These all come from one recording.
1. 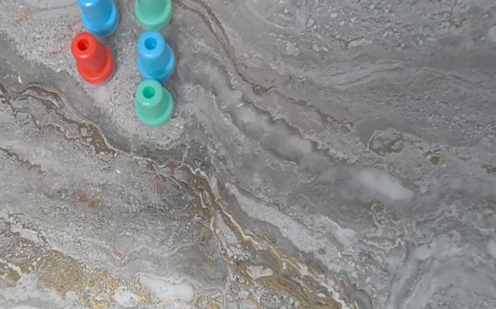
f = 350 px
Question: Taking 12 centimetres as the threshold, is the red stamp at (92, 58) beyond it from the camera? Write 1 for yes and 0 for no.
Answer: 1

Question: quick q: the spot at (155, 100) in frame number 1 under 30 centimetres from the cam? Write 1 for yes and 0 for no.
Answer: 1

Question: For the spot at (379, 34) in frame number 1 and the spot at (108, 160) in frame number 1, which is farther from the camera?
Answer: The spot at (379, 34) in frame number 1

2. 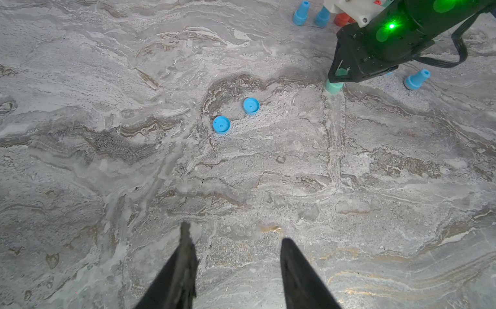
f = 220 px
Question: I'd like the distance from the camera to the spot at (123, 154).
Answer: 29.6 centimetres

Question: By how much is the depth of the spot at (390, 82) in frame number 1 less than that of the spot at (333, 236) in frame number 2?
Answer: 4.5 centimetres

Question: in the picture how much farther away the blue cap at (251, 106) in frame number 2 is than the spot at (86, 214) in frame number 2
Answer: 7.7 centimetres

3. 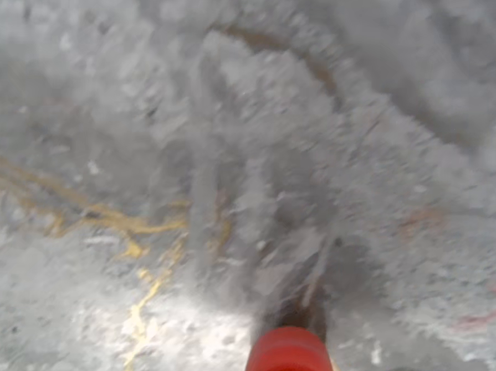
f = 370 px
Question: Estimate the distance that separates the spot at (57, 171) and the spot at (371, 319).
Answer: 10.2 centimetres

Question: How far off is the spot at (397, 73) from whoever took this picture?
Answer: 9.9 centimetres

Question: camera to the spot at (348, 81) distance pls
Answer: 10.1 centimetres

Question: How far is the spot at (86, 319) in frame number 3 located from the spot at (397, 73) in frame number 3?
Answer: 11.5 centimetres

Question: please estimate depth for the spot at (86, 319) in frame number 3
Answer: 12.1 centimetres

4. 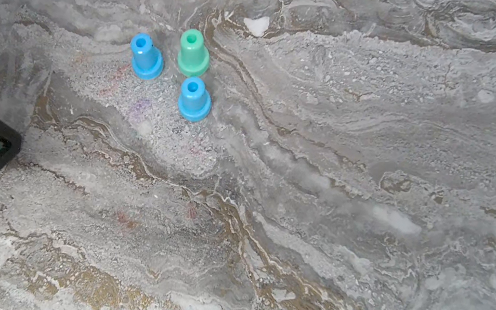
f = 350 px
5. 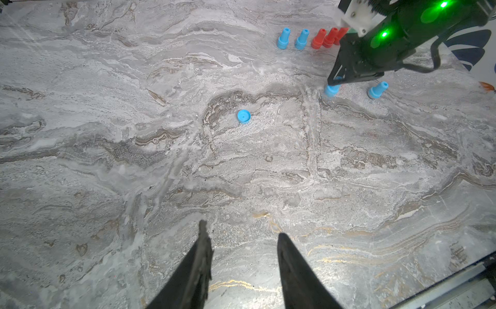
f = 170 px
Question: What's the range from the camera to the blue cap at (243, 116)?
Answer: 34.1 centimetres

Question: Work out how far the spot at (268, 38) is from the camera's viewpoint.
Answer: 43.6 centimetres

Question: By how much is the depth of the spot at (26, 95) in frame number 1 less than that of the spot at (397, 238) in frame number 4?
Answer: 4.5 centimetres

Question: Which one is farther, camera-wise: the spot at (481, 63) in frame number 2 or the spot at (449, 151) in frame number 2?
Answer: The spot at (481, 63) in frame number 2

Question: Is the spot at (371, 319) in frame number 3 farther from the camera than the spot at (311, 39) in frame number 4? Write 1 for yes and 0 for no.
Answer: 0

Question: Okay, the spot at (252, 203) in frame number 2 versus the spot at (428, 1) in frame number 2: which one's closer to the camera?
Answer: The spot at (428, 1) in frame number 2

